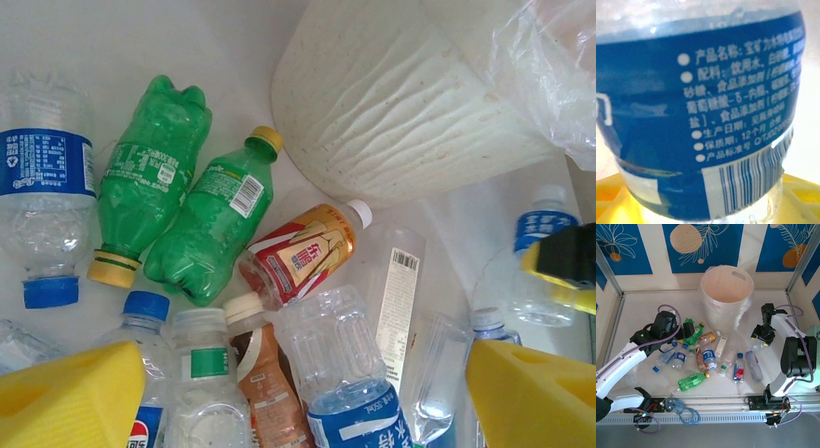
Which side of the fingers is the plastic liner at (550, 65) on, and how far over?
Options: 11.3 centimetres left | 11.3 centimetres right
11.3 centimetres right
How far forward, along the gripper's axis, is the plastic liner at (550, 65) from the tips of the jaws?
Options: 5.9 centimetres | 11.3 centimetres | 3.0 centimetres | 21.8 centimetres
11.3 centimetres
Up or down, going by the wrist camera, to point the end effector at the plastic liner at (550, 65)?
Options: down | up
up
